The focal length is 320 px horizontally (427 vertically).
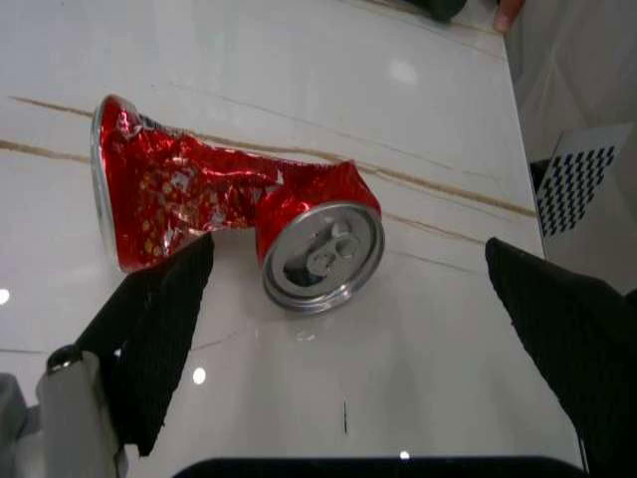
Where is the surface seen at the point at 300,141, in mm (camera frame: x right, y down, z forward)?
(-11, -47, 202)

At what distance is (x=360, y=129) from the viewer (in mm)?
218

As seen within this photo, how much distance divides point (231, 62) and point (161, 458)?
0.633 ft

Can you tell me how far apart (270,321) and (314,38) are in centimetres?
19.6

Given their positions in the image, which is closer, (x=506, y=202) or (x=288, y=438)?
(x=288, y=438)

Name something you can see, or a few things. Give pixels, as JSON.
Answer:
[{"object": "crushed can", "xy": [224, 213]}]

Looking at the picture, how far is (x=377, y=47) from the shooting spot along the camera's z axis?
0.904 ft

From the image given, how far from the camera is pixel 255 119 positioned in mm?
205

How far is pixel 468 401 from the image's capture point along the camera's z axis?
0.463 ft

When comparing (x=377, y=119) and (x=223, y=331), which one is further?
(x=377, y=119)

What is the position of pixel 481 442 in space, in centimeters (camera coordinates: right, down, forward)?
(6.9, 6.3, 13.4)

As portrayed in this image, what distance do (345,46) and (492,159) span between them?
0.440 feet

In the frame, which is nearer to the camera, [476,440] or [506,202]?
[476,440]

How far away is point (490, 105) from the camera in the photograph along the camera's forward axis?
26.4 centimetres

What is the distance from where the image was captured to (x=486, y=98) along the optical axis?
267 mm

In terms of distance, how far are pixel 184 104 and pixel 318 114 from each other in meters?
0.086

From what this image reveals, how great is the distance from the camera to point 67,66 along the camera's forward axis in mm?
198

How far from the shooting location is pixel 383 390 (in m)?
0.137
